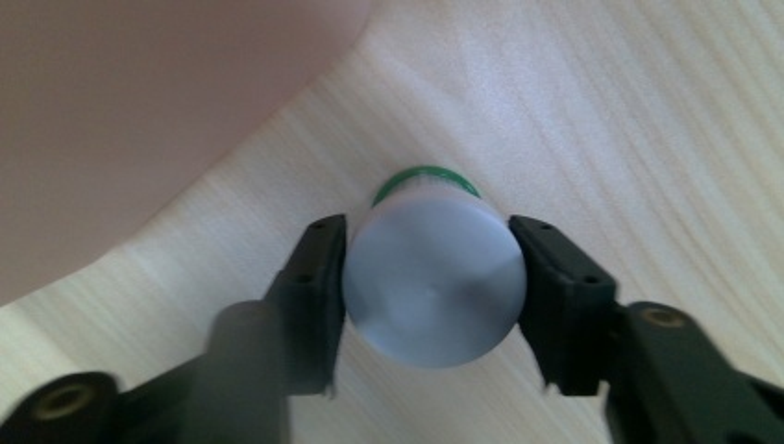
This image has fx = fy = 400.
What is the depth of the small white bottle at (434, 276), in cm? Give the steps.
Physical span ≈ 3.7 cm
Endpoints: (389, 355), (480, 200)
Span in the image = sqrt((480 - 389)^2 + (355 - 200)^2) = 180 px
Distance = focal length * physical span / span in the image = 400 * 3.7 / 180 = 8.2 cm
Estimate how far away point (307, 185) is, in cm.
13.8
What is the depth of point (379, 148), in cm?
13.3
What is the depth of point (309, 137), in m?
0.134
